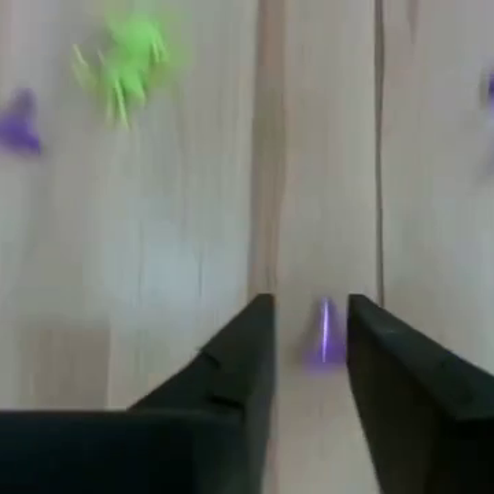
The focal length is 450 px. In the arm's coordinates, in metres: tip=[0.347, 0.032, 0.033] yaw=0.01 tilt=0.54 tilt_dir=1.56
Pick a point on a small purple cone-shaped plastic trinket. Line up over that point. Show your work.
Small purple cone-shaped plastic trinket: pixel (327, 357)
Spot straight below the gripper: (307, 321)
Error right in the image ~ 0.007 m
Error up in the image ~ -0.011 m
Image right, in the arm's axes = (cos(yaw), sin(yaw)) = (cos(0.01), sin(0.01)) = (1.000, 0.010)
Image up, in the arm's axes = (-sin(yaw), cos(yaw)) = (-0.010, 1.000)
Move = error right * image right + error up * image up = 0.007 * (1.000, 0.010) + (-0.011) * (-0.010, 1.000) = (0.007, -0.011) m
New position = tip + move = (0.347, 0.032) + (0.007, -0.011) = (0.354, 0.021) m
Length of the move = sqrt(0.007**2 + (-0.011)**2) = 0.013 m
Lined up before moving (within 0.02 m)? 0.013 < 0.02, so yes
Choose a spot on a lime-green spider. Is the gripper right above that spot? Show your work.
Lime-green spider: pixel (132, 61)
Spot straight below the gripper: (307, 321)
Error right in the image ~ -0.060 m
Error up in the image ~ 0.087 m
Image right, in the arm's axes = (cos(yaw), sin(yaw)) = (cos(0.01), sin(0.01)) = (1.000, 0.010)
Image up, in the arm's axes = (-sin(yaw), cos(yaw)) = (-0.010, 1.000)
Move = error right * image right + error up * image up = -0.060 * (1.000, 0.010) + 0.087 * (-0.010, 1.000) = (-0.061, 0.086) m
New position = tip + move = (0.347, 0.032) + (-0.061, 0.086) = (0.286, 0.118) m
Length of the move = sqrt((-0.061)**2 + 0.086**2) = 0.105 m
Lined up (within 0.02 m)? 0.105 >= 0.02, so no
